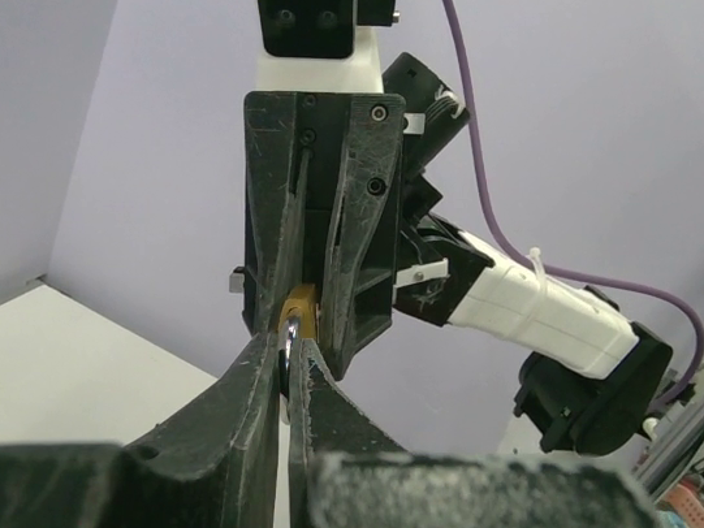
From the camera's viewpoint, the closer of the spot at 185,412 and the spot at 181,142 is the spot at 185,412.
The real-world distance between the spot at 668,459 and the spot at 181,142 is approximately eighty-seven centimetres.
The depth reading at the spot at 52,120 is eighty-one centimetres.
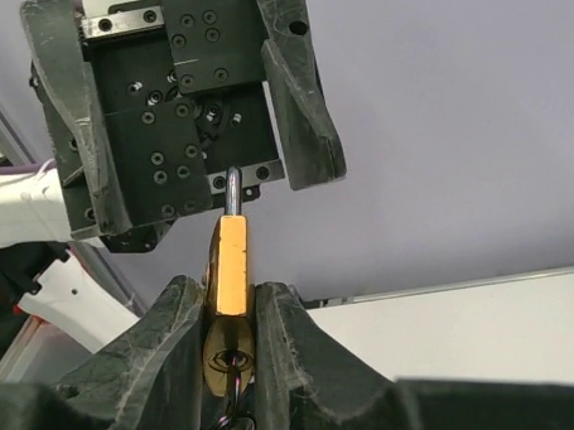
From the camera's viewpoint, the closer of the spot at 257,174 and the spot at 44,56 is the spot at 44,56.
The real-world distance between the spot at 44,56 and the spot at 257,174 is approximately ten centimetres.
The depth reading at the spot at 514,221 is seventy-four centimetres.
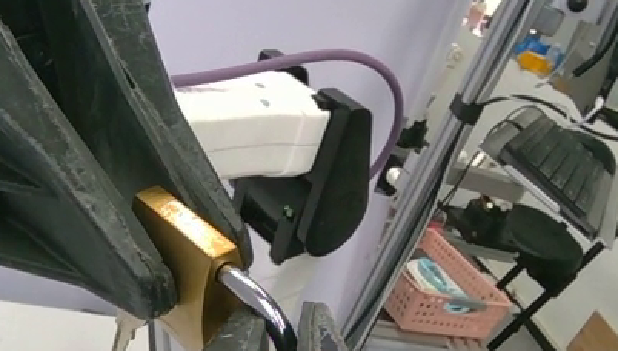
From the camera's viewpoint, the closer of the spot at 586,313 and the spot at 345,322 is the spot at 345,322.
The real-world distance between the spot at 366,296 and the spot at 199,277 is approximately eighty-four centimetres.
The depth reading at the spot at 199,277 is fifteen centimetres.
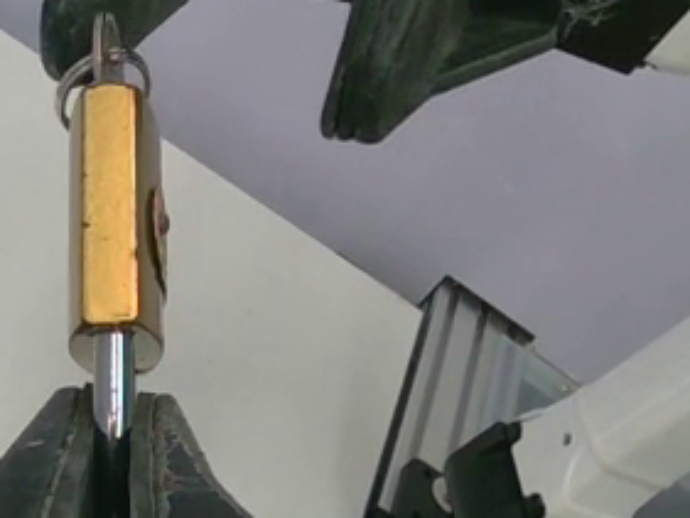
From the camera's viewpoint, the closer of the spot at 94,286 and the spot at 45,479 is the spot at 45,479.
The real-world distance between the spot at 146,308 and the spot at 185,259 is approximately sixty-six centimetres.
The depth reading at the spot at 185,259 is seventy-eight centimetres.
